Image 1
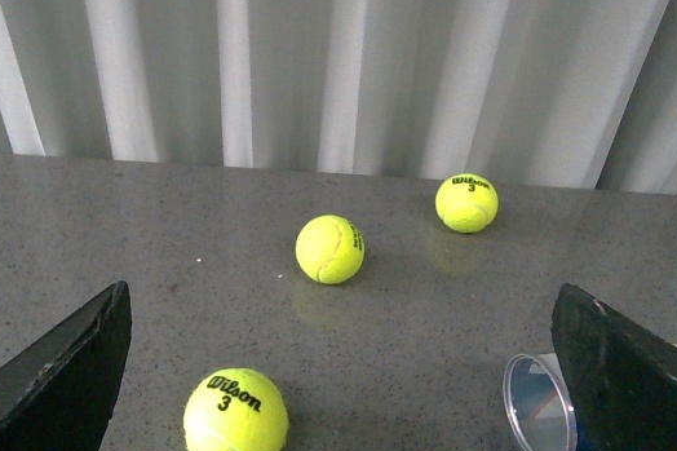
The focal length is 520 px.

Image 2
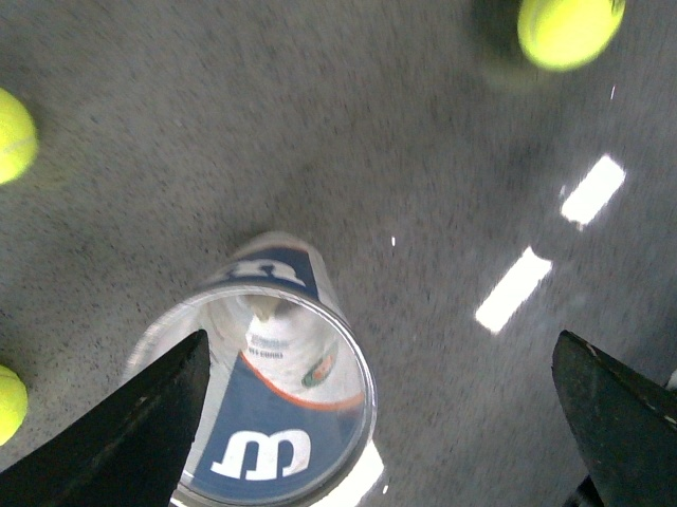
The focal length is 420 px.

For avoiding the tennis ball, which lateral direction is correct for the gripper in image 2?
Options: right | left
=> left
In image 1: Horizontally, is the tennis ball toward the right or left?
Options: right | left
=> left
